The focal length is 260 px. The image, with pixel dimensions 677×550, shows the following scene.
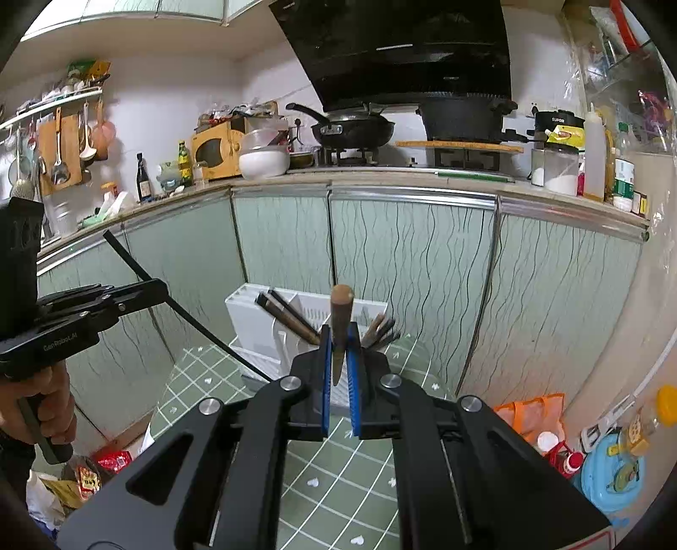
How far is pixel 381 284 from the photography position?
73.2 centimetres

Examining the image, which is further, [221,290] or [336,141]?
[221,290]

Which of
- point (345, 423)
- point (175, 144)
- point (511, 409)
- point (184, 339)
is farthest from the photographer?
point (175, 144)

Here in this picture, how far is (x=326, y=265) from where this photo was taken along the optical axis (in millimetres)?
809

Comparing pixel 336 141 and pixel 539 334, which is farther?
pixel 336 141

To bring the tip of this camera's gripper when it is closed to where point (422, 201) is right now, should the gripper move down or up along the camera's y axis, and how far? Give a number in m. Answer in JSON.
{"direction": "up", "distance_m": 0.201}

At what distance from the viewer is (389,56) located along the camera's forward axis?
756 millimetres

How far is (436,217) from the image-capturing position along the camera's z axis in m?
0.573

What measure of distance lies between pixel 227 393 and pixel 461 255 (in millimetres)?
591

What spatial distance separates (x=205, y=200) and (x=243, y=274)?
0.363 metres

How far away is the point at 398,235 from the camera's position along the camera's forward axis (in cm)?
64.6

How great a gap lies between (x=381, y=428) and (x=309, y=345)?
0.844 feet

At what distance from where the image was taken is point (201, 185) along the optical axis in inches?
42.34

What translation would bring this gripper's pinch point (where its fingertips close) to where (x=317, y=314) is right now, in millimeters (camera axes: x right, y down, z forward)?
(-29, 30, 262)

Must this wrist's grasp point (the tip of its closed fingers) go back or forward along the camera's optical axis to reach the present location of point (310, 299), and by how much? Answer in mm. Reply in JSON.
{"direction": "forward", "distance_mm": 254}

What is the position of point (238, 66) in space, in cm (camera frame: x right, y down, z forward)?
(-66.4, -139.3, 126.8)

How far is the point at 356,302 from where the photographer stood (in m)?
0.359

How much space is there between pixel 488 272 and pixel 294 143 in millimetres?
1222

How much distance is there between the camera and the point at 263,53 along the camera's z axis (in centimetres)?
118.0

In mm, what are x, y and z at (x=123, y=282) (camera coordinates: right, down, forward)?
(-659, 37, 609)

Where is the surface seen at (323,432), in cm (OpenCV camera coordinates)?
(-0.4, 4.8, 6.6)

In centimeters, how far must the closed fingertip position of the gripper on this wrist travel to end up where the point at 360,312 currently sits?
23.7

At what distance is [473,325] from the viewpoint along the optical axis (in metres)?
0.614

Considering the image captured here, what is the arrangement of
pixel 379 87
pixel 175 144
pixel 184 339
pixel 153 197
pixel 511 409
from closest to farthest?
1. pixel 511 409
2. pixel 184 339
3. pixel 379 87
4. pixel 153 197
5. pixel 175 144

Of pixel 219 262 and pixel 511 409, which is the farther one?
pixel 219 262

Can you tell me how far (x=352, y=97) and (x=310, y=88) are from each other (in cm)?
31.4

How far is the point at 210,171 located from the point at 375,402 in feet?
4.509
